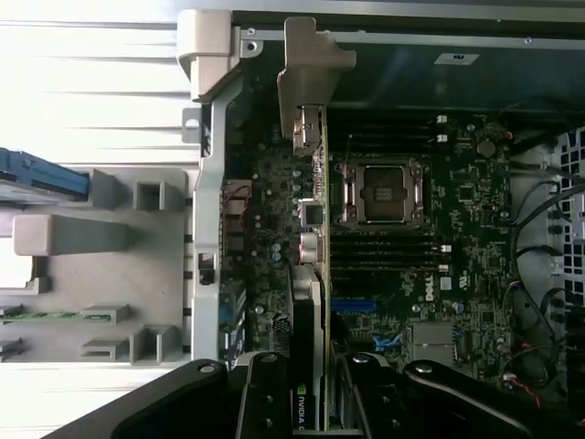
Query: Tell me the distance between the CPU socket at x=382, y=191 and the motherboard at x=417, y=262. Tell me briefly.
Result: Estimated: 84 millimetres.
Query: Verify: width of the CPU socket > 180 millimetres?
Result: No.
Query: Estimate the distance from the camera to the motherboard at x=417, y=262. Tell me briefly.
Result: 380 millimetres or so.
